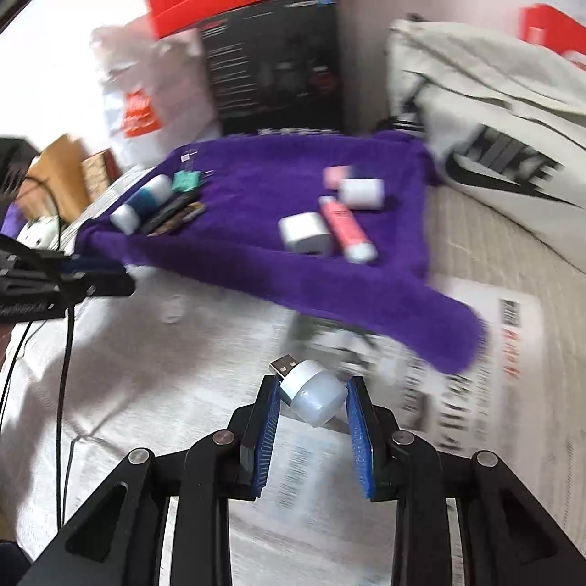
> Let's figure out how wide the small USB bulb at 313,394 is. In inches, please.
Somewhere near 0.8in.
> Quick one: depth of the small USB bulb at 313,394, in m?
0.108m, roughly.
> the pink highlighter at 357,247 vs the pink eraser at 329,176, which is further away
The farther one is the pink eraser.
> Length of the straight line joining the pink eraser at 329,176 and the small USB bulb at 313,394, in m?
About 0.221m apart.
